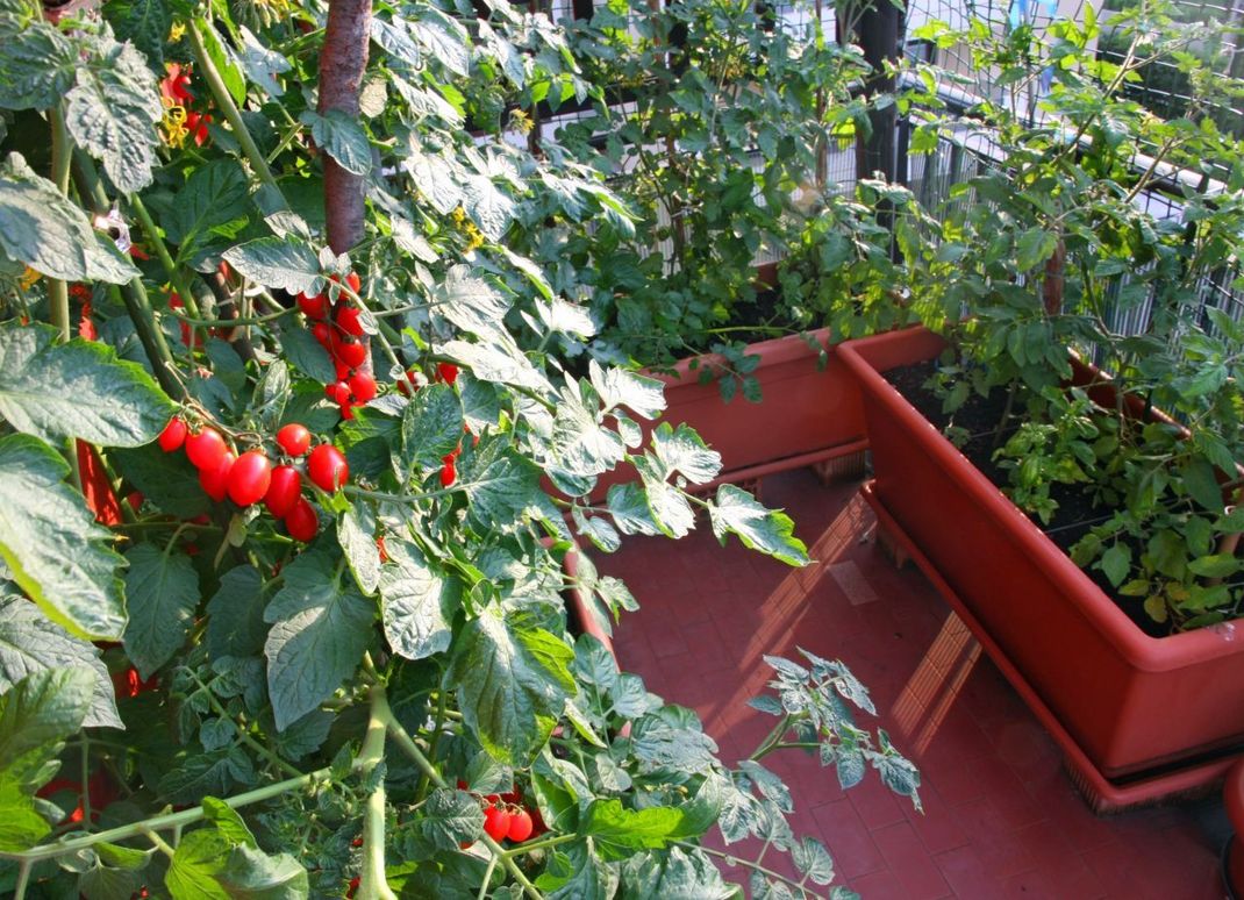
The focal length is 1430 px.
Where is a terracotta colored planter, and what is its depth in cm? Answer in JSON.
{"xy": [770, 423], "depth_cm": 261.2}
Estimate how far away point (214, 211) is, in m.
1.28
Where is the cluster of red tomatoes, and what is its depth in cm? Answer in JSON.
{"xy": [262, 471], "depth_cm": 114.3}
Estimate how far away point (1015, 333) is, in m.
2.13
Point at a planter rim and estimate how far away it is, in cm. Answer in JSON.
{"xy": [760, 350], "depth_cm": 251.8}
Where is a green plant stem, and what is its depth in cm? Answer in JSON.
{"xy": [230, 109], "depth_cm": 129.1}
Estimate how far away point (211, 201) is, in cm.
128.1
